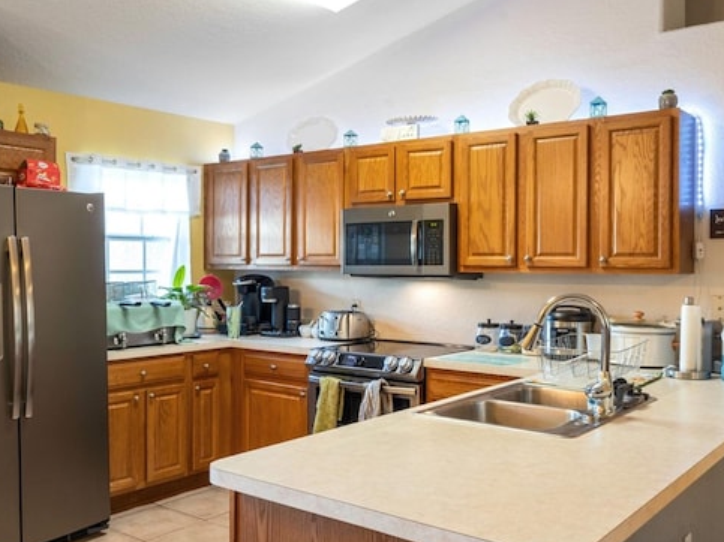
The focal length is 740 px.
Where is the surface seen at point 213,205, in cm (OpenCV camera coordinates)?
(-104, -46, 516)

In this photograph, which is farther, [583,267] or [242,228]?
[242,228]

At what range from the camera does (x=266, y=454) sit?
1.82 meters

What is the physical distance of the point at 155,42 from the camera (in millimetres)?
4067

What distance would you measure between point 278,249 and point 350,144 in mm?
834

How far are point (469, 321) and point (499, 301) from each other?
0.23 metres

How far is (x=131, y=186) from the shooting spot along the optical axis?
15.7 feet

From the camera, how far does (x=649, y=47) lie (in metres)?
3.72

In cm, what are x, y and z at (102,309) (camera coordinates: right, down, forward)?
(-131, 19, 368)

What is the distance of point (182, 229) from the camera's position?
5.10 m

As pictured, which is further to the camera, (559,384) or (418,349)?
(418,349)

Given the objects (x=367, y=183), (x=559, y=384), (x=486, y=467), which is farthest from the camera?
(x=367, y=183)

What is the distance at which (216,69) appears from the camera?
179 inches

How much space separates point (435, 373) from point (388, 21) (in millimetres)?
2067

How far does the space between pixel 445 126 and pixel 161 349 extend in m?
2.11

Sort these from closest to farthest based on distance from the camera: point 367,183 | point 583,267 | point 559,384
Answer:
point 559,384 < point 583,267 < point 367,183

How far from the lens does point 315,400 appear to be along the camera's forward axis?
4.12 meters

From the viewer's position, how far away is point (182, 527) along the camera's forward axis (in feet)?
12.6

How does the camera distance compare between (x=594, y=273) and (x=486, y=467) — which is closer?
(x=486, y=467)

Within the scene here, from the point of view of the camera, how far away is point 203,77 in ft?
15.1

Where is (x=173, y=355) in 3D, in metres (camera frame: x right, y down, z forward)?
(-1.09, 0.49, 4.23)

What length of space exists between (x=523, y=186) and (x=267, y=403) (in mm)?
1975

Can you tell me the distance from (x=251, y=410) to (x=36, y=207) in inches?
71.7
